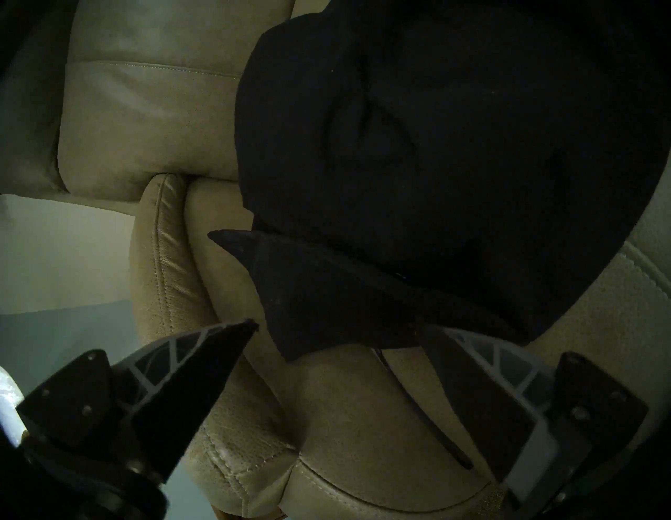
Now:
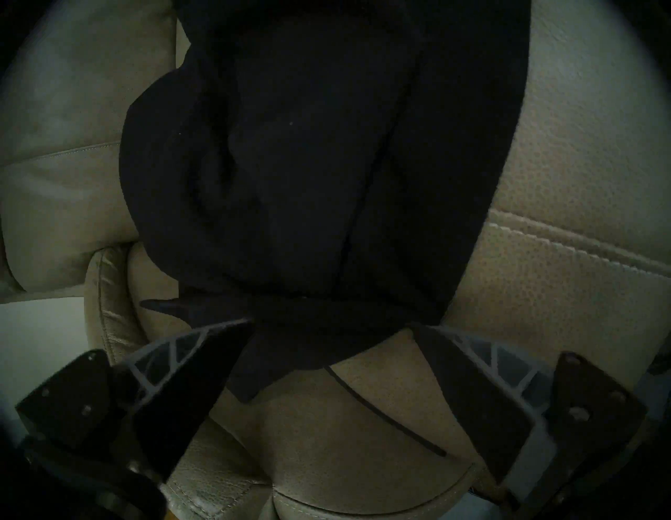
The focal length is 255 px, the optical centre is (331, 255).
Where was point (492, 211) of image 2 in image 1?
[626, 242]
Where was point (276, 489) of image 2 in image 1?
[301, 458]
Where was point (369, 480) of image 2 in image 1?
[395, 474]
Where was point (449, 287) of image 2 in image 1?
[566, 304]
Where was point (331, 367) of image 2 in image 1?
[383, 351]
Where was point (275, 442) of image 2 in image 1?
[311, 409]
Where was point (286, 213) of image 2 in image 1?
[441, 181]
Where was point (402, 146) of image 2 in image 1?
[573, 155]
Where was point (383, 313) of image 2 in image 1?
[491, 312]
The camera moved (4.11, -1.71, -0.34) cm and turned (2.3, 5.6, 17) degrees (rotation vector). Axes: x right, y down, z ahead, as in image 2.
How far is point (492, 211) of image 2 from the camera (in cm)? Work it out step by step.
Same point in image 1: (626, 242)
Lens distortion: too large to triangulate
Depth by eye ≈ 8.5 cm
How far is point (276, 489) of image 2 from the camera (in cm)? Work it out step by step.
Same point in image 1: (301, 458)
Lens distortion: too large to triangulate
Depth by eye ≈ 13.6 cm
